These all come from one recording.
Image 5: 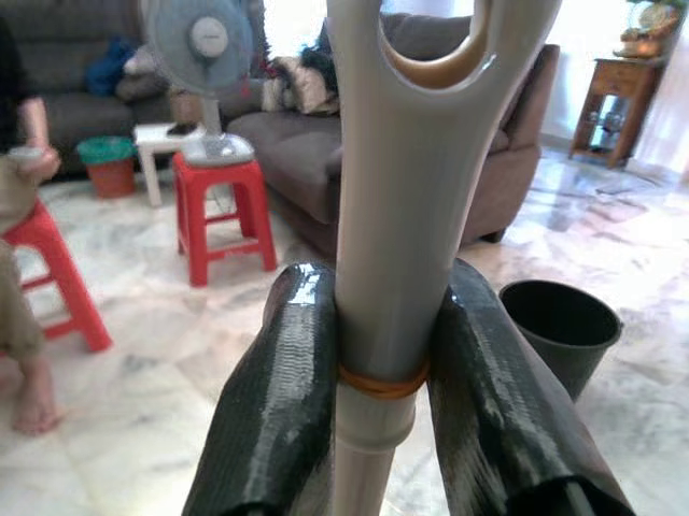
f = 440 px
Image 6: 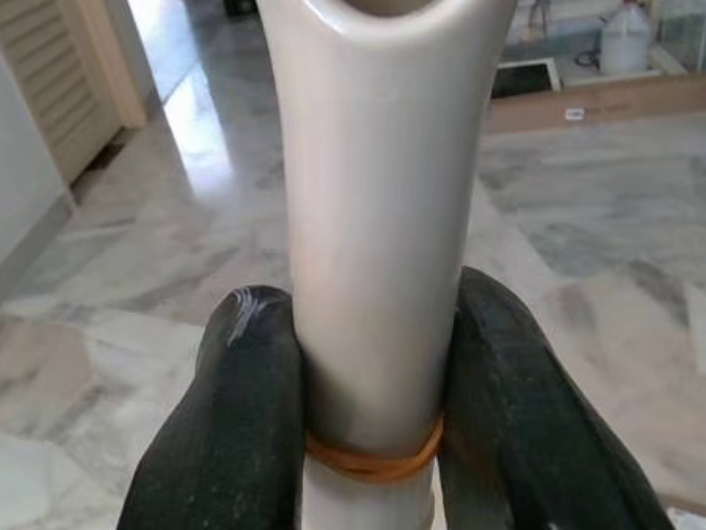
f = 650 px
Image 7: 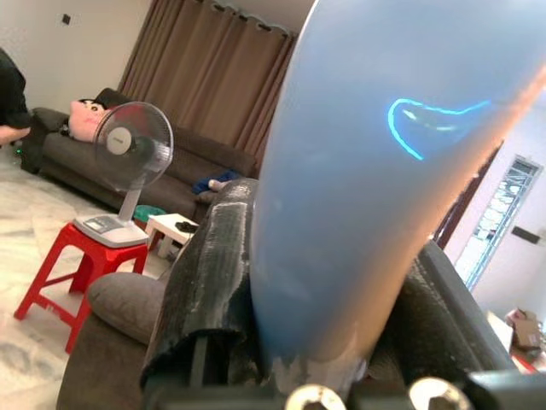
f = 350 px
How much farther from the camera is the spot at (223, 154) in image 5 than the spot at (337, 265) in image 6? 1.338 meters
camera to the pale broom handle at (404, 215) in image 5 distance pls 0.066 meters
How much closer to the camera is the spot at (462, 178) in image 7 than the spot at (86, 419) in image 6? 1.134 meters
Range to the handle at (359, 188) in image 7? 0.057 meters
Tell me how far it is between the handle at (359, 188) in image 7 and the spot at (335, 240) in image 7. 0.010 meters
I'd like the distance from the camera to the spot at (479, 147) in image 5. 0.064 meters
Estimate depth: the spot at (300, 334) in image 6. 0.079 meters
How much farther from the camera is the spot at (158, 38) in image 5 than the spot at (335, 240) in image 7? 1.139 meters
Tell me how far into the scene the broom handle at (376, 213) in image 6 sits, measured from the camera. 0.069 meters
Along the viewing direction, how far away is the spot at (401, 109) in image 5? 0.058 meters
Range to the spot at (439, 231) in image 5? 0.069 meters
